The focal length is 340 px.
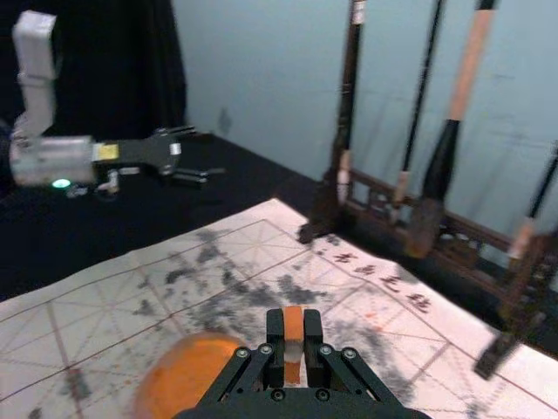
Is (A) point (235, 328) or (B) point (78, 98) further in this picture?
(B) point (78, 98)

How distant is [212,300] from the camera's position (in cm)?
37.8

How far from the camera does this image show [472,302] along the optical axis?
1.213ft

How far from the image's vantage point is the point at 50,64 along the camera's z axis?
1.021 feet

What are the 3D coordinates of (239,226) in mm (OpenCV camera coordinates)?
(-56, 25, 512)

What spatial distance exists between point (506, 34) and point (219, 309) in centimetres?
42.7

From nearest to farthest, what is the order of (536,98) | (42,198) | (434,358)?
(434,358) < (536,98) < (42,198)

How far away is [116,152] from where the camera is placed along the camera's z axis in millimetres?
398

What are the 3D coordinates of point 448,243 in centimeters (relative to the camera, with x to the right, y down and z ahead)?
(17.1, 3.4, 34.1)

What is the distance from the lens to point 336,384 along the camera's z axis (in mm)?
121

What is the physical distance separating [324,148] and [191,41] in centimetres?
53.4

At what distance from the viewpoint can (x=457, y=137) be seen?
291 millimetres

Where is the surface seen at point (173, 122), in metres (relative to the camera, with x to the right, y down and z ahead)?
(-0.301, -0.254, 1.001)

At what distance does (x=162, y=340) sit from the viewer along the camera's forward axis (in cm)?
33.0

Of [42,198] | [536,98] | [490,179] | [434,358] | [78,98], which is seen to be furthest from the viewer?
[78,98]

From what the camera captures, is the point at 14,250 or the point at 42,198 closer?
the point at 14,250

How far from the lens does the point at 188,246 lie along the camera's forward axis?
1.534 feet

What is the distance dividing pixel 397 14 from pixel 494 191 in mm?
262

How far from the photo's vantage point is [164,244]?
0.470 metres

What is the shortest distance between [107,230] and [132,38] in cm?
62.9

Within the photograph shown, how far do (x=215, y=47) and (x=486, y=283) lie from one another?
751 millimetres

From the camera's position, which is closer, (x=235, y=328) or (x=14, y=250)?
(x=235, y=328)

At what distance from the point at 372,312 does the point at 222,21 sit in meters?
0.701
